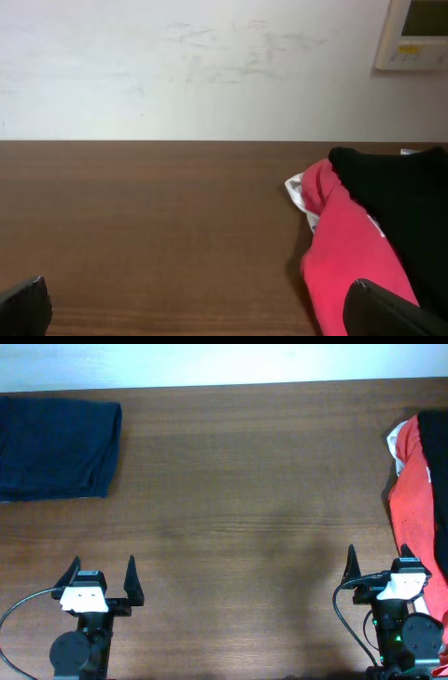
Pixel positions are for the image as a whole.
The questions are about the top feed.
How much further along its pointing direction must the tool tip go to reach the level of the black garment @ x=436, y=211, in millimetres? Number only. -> 276
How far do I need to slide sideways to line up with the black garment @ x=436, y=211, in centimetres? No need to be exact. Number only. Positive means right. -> 30
